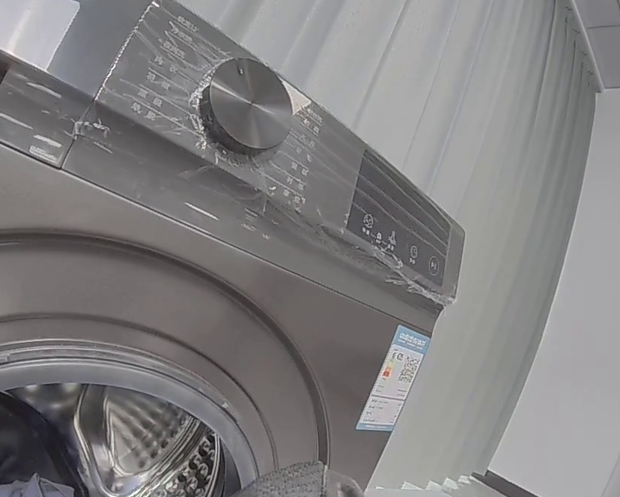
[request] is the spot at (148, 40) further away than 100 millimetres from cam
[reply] yes
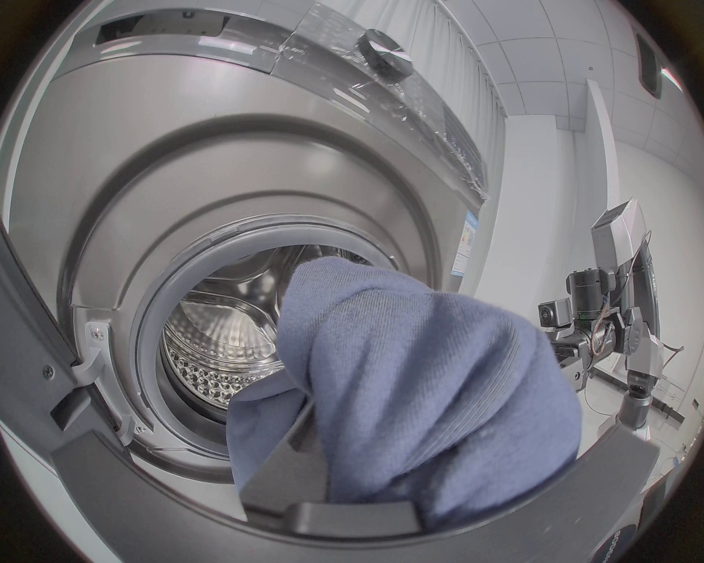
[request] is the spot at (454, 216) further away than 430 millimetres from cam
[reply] no
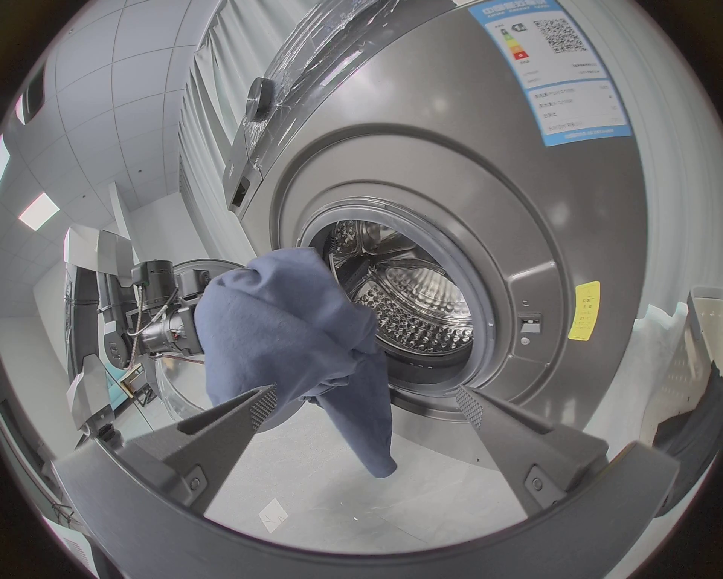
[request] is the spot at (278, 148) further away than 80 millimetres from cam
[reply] yes
